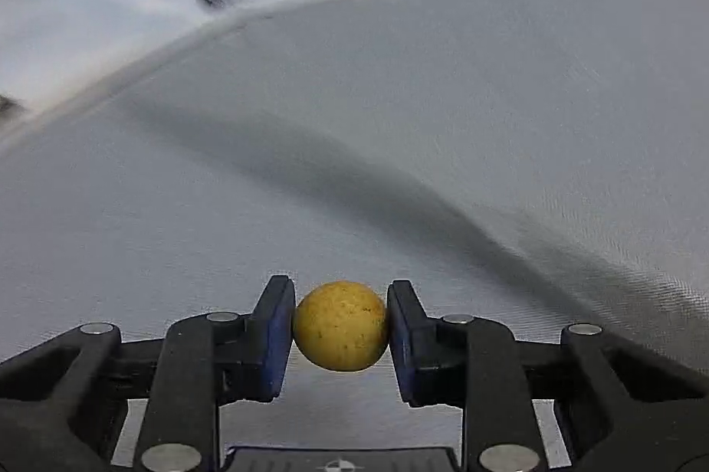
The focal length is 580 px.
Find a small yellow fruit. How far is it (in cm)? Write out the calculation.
Position in the image: (340, 316)
Endpoints: (340, 280), (340, 371)
Size in the image = 371 − 280 = 91 px
Physical size ≈ 2.0 cm
Depth = focal length × physical size ÷ size in the image = 580 × 2.0 ÷ 91 = 12.7 cm
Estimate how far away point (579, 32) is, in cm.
43.3
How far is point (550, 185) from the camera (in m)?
0.288
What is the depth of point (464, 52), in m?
0.419
